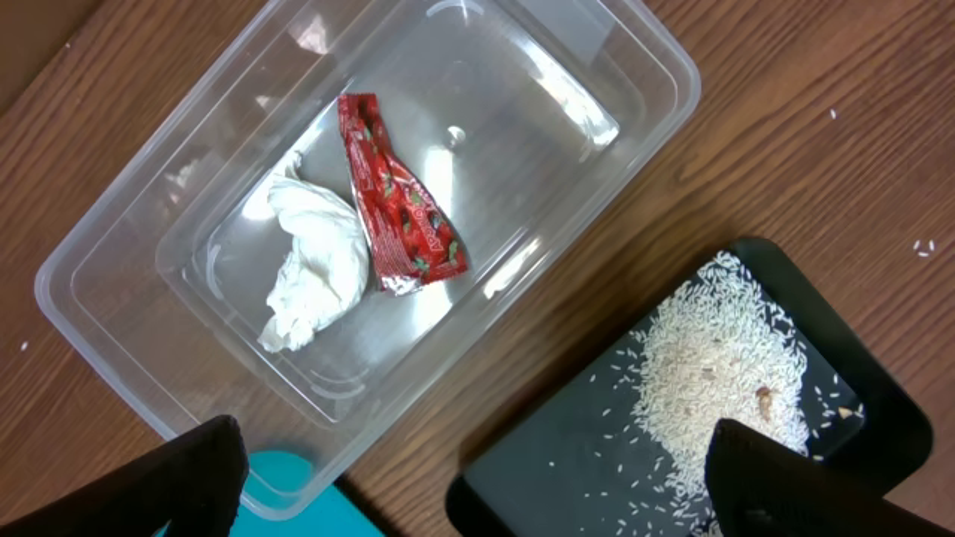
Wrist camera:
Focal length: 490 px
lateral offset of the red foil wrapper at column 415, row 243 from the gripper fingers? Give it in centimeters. Left 3.9 cm.
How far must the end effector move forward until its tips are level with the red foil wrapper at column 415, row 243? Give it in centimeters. 21.9 cm.
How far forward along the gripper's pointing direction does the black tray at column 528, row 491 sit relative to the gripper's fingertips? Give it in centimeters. 18.2 cm.
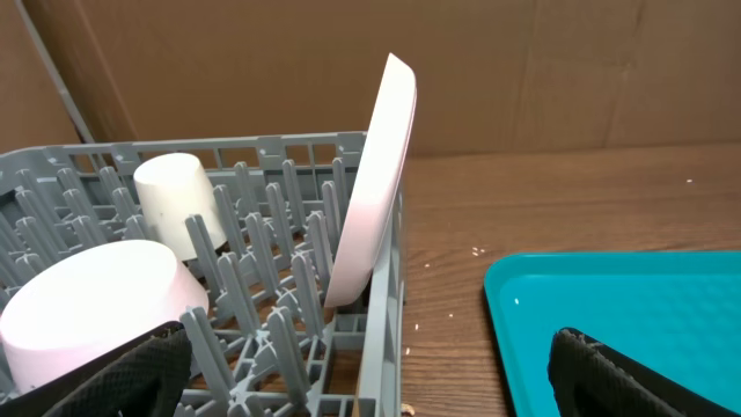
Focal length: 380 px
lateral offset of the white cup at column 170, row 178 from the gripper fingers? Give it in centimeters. Left 18.0 cm.
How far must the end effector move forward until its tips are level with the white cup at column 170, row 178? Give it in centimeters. 24.3 cm.
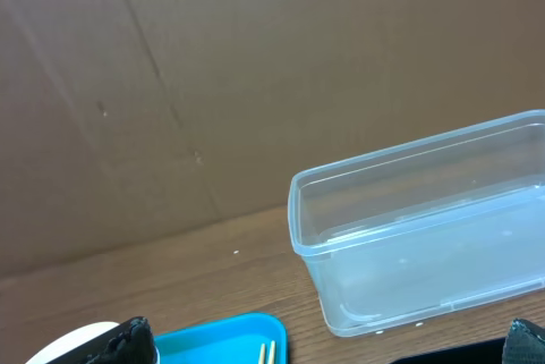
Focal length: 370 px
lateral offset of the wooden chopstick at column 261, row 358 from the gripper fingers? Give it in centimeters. Left 6.2 cm.
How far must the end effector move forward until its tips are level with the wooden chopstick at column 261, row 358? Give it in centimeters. 17.3 cm.
